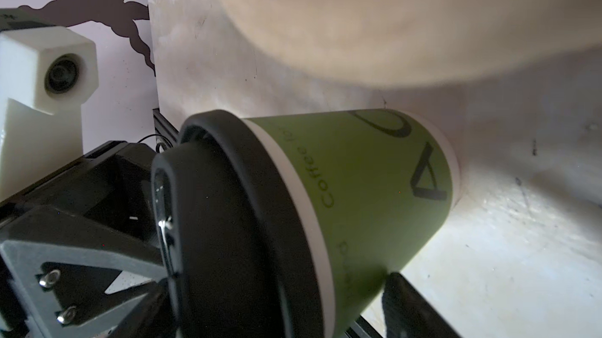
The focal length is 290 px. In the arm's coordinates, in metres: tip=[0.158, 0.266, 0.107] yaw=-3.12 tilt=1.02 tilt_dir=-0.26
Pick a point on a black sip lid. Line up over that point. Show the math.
Black sip lid: at (245, 294)
Spot straight below the gripper: (436, 207)
Offset right in the image ≈ 0.015 m (measured parallel to the ground, though from here the point appears left of the landing spot)
Offset up in the image ≈ 0.020 m (measured parallel to the ground, though from here the point appears below the landing spot)
Image right, in the arm's axes = (cos(yaw), sin(yaw)) = (cos(-3.12), sin(-3.12)) = (-1.000, -0.022)
Image up, in the arm's axes = (-sin(yaw), cos(yaw)) = (0.022, -1.000)
Move = offset right × image right + offset up × image up = 0.015 × (-1.000, -0.022) + 0.020 × (0.022, -1.000) = (-0.015, -0.020) m
Goal = tip + move = (0.158, 0.266) + (-0.015, -0.020) = (0.143, 0.246) m
Length of the move = √((-0.015)² + (-0.020)²) = 0.025 m
Lined up already (within 0.02 m)? 0.025 ≥ 0.02, so no
